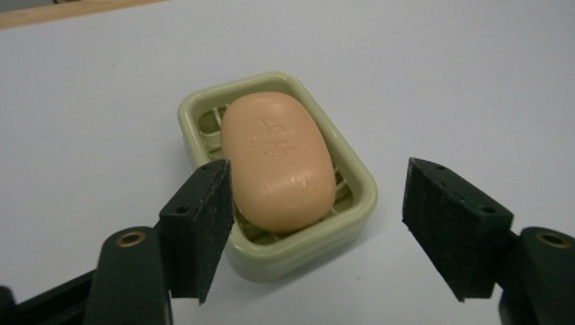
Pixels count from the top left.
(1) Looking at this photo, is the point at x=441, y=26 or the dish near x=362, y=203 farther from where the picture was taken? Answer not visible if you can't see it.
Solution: the point at x=441, y=26
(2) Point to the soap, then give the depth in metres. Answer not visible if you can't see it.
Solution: x=278, y=160, 0.151 m
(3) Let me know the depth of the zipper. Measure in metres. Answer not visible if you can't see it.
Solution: not visible
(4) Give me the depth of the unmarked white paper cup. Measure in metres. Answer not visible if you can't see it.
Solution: not visible
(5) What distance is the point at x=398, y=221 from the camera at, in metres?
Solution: 0.182 m
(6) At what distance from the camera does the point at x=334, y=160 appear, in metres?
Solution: 0.177 m
